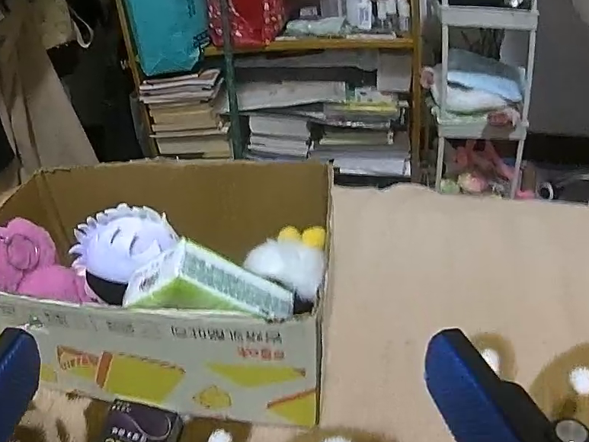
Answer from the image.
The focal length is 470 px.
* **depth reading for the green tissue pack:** 0.22 m
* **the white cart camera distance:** 0.71 m
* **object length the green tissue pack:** 0.07 m
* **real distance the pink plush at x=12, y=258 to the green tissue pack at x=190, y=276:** 0.14 m
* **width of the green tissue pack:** 0.03 m
